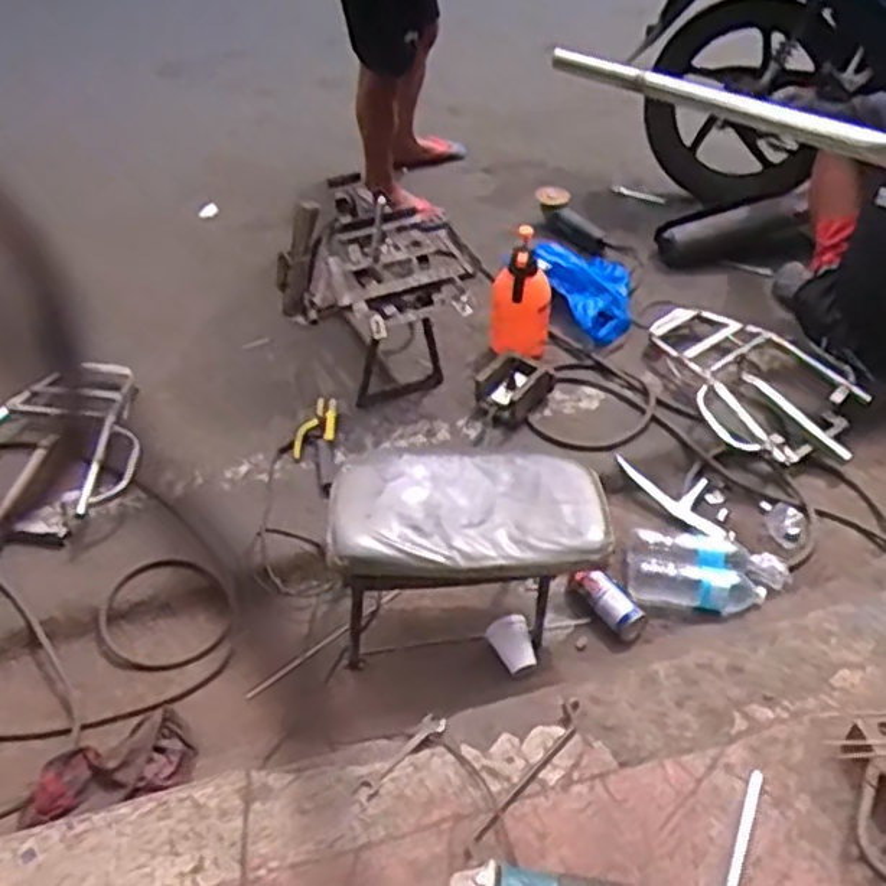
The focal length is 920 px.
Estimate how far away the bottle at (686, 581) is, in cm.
180.2
